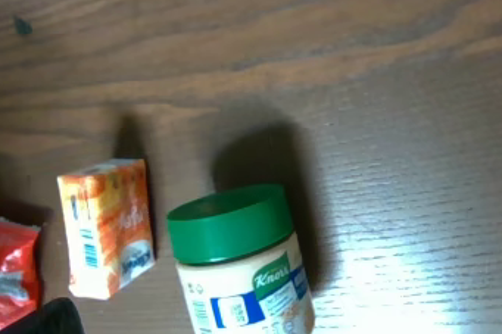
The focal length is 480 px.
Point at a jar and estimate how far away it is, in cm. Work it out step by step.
Location: (234, 243)
Opposite edges: (184, 293), (301, 264)
Span in the image = √((301 - 184)² + (293 - 264)²) = 121 px
True span ≈ 6.1 cm
Depth = focal length · true span / span in the image = 480 · 6.1 / 121 = 24.2 cm
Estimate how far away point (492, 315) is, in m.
0.27
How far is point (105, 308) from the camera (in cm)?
34.3
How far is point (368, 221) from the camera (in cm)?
27.4
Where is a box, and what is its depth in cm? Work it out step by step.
Location: (103, 192)
Opposite edges: (66, 234), (148, 225)
Span in the image = √((148 - 66)² + (234 - 225)²) = 82 px
True span ≈ 4.8 cm
Depth = focal length · true span / span in the image = 480 · 4.8 / 82 = 28.1 cm
